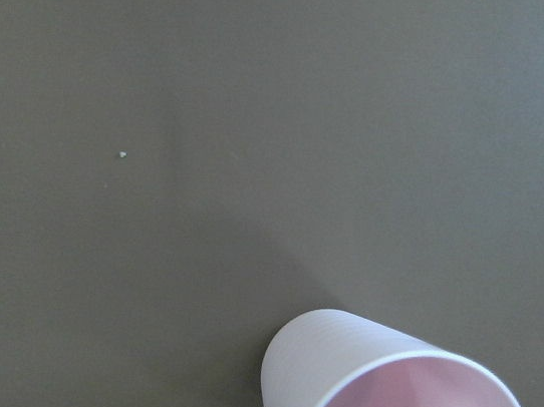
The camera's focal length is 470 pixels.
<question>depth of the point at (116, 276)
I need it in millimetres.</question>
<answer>It's 200 millimetres away.</answer>
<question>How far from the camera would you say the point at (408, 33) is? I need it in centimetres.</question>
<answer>It's roughly 21.4 centimetres from the lens.</answer>
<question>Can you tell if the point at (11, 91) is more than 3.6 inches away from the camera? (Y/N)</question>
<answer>Y.</answer>
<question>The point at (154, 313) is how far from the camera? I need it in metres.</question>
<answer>I'd estimate 0.203 metres.</answer>
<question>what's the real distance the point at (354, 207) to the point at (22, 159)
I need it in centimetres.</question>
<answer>It comes to 14.5 centimetres.</answer>
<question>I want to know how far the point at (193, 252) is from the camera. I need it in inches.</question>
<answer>Its depth is about 8.0 inches.</answer>
